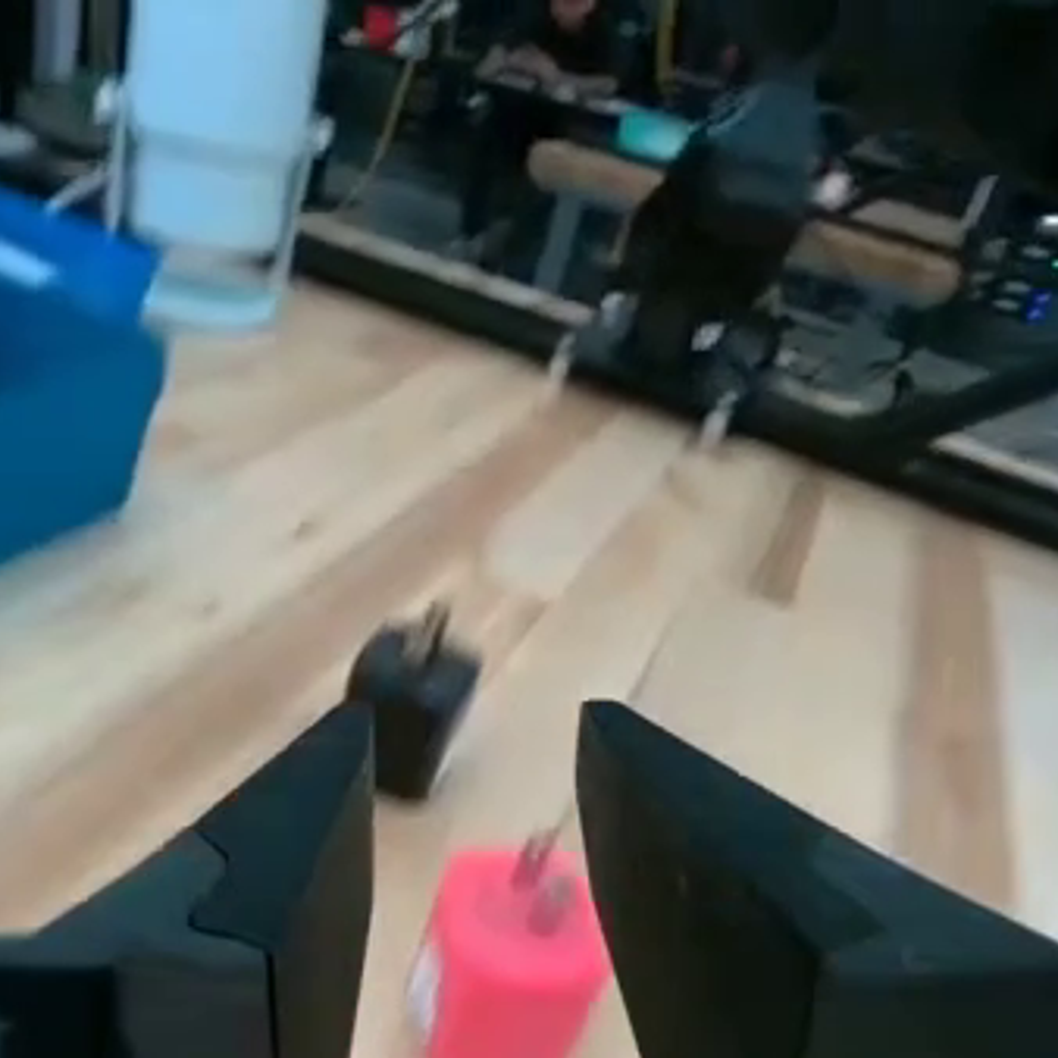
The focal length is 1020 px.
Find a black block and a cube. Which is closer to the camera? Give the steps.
Black block: pixel (414, 696), depth ≈ 29.2 cm
Cube: pixel (505, 956), depth ≈ 21.6 cm
Comparison: 21.6 < 29.2
Closer to the camera: cube
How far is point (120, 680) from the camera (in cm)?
32.3
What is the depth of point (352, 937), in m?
0.082
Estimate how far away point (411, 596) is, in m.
0.414
